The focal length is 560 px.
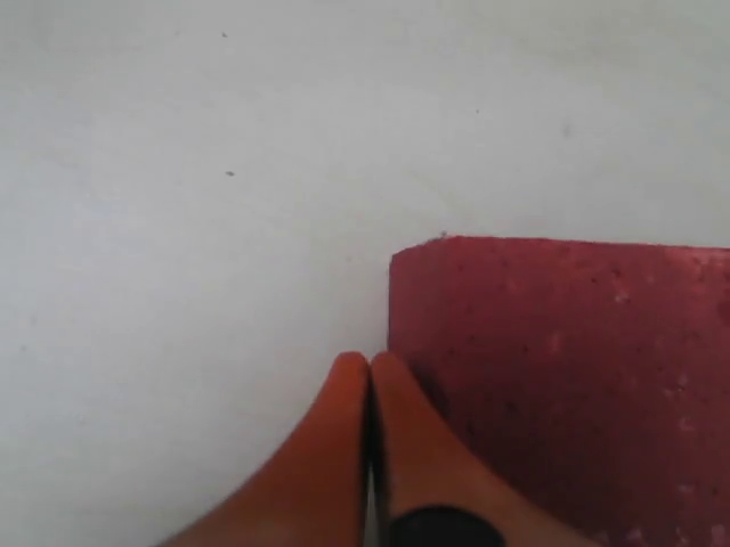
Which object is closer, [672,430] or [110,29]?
[672,430]

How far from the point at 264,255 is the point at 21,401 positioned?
64 mm

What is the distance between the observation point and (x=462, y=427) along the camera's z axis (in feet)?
0.328

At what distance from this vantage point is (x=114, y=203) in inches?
5.44

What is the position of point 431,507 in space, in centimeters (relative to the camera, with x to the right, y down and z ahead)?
(0.8, 3.0, 6.5)

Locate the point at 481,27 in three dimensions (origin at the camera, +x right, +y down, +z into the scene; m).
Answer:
(0.034, -0.064, 0.164)

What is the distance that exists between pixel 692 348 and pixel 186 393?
110mm

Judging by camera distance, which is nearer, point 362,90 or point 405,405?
point 405,405

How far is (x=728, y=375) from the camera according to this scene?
0.350ft

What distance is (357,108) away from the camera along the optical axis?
154mm

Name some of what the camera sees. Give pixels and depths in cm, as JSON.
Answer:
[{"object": "brick", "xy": [570, 377], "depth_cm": 10.2}]

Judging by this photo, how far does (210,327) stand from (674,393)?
4.01 inches

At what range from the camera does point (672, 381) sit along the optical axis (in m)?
0.105

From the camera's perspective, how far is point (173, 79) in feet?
0.473

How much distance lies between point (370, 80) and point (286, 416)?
0.302 feet

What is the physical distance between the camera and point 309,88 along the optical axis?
15.1 centimetres

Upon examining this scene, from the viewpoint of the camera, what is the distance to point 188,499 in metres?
0.135

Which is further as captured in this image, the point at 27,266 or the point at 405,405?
the point at 27,266
